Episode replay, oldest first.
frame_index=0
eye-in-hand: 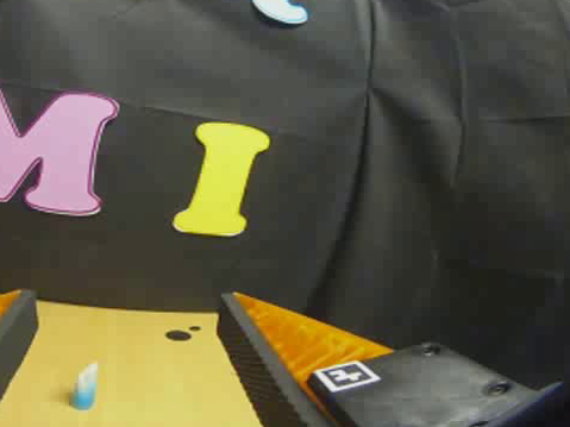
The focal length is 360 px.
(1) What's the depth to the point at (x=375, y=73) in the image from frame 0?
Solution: 36.5 inches.
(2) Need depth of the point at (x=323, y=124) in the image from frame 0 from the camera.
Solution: 34.5 inches.
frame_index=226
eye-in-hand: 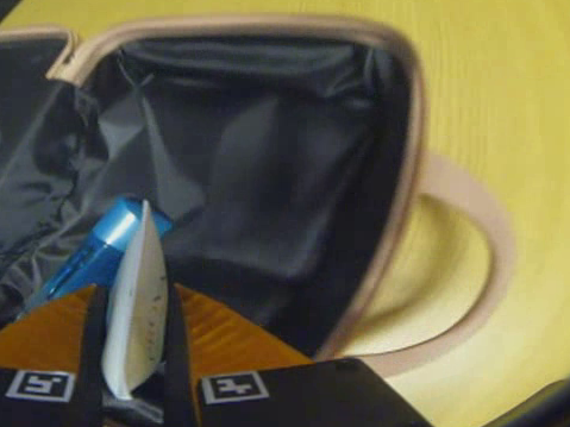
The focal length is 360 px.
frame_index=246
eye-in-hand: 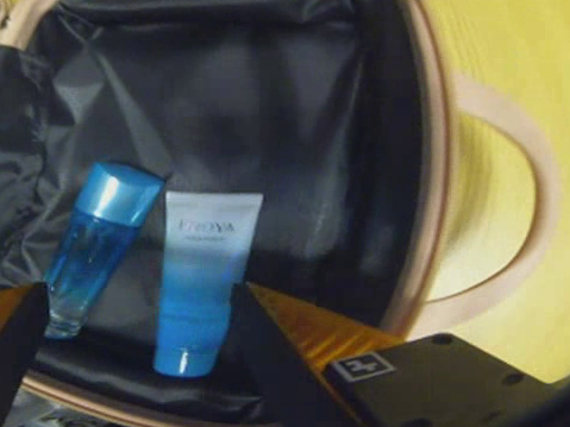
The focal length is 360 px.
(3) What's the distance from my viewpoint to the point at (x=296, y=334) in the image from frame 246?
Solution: 4.6 inches.
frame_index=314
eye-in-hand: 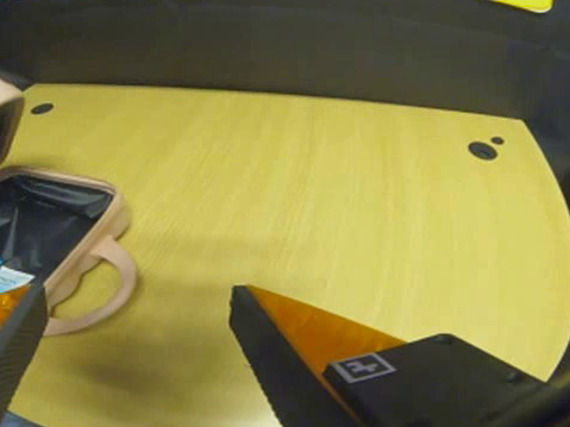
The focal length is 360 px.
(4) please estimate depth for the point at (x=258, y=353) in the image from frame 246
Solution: 5.3 inches.
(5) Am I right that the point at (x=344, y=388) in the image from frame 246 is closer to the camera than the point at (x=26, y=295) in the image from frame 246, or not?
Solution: Yes.
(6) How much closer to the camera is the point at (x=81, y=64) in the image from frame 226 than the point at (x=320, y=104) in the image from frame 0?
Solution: 24.6 inches.
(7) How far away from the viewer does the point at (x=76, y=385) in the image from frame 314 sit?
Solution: 10.4 inches.
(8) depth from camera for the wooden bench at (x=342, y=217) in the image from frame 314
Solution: 17.9 inches.
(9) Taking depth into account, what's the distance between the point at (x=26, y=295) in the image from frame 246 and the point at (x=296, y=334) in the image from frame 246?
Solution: 4.2 inches.
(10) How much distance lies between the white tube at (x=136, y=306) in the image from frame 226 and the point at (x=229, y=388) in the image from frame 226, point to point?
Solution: 2.1 inches.
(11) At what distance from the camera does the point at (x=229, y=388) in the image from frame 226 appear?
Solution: 3.0 inches.
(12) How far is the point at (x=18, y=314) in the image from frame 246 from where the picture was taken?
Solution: 4.0 inches.
